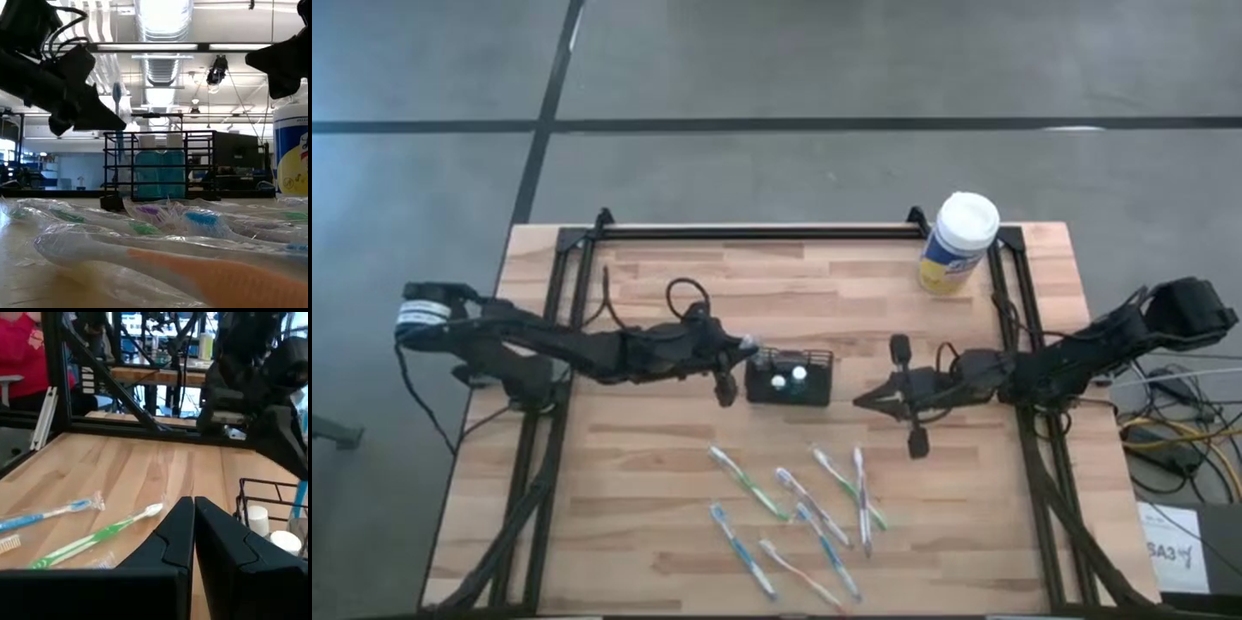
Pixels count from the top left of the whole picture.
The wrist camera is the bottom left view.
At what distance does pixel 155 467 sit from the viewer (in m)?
0.526

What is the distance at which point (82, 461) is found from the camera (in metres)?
0.538

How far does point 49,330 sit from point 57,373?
0.280 feet

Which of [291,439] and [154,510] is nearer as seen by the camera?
[291,439]

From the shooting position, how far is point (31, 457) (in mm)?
550

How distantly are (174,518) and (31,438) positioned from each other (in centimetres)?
61.1

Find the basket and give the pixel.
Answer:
(259, 487)

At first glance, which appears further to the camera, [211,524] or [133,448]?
[133,448]

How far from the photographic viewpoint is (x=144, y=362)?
5.518 ft

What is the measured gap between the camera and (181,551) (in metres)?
0.065

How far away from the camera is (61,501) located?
42.1 cm

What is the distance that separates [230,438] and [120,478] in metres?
0.278

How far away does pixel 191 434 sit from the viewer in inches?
25.21

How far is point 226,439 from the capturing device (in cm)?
62.1

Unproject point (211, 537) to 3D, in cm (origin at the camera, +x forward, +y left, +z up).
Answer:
(8.0, -1.6, -2.1)

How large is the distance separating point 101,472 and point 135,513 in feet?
0.447

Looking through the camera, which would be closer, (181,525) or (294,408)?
(181,525)

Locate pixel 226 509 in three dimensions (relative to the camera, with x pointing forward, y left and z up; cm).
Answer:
(41.4, -10.9, -6.5)
